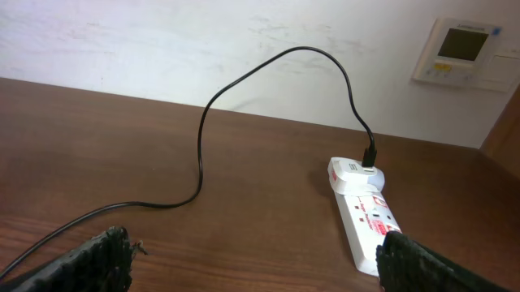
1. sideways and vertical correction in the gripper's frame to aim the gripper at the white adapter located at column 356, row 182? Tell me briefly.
Move 13.2 centimetres to the right and 12.3 centimetres down.
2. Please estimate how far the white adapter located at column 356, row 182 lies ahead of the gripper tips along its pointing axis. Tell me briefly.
23.4 centimetres along the approach axis.
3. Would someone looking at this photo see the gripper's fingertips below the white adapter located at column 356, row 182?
Yes.
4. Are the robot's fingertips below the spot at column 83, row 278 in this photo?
No.
